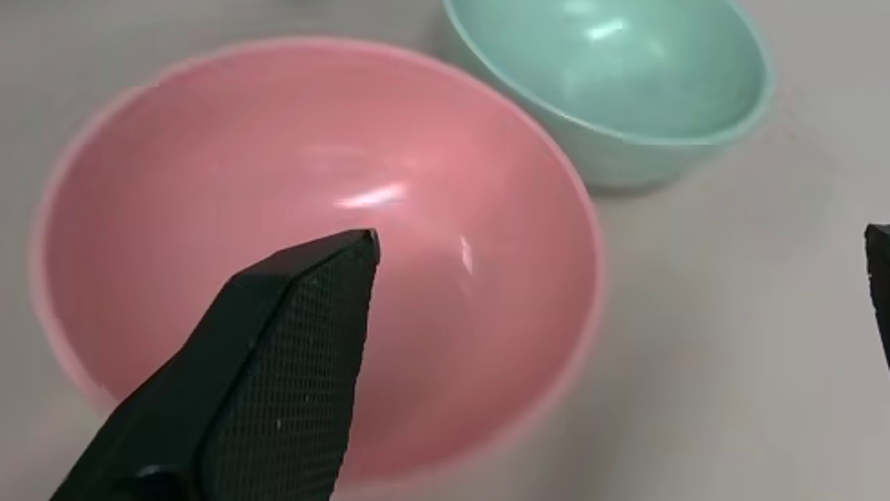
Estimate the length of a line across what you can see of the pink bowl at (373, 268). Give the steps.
Actual size ≈ 13.4 cm
Edge pixels: (62, 162), (591, 342)
Size in pixels = sqrt((591 - 62)^2 + (342 - 162)^2) = 559 px
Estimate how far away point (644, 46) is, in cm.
33.7
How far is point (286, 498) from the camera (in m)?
0.070
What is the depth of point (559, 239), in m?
0.216
